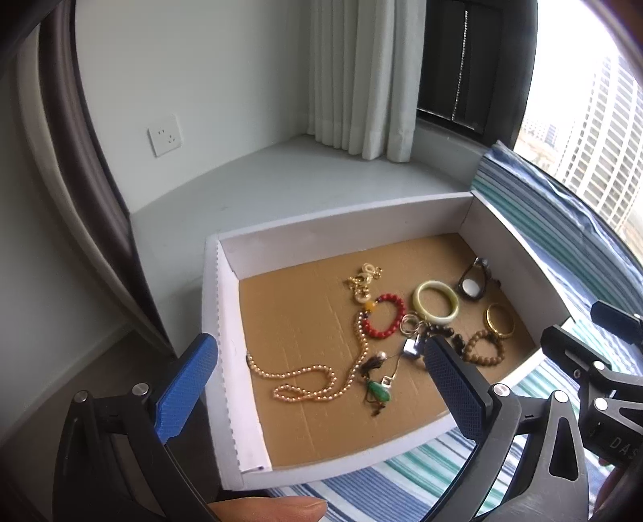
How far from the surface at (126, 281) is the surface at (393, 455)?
656 millimeters
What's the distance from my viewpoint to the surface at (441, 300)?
362 millimeters
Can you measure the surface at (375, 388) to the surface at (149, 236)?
570 millimeters
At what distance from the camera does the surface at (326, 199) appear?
550 millimeters
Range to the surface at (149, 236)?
493 millimeters
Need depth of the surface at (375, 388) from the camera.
275 millimeters
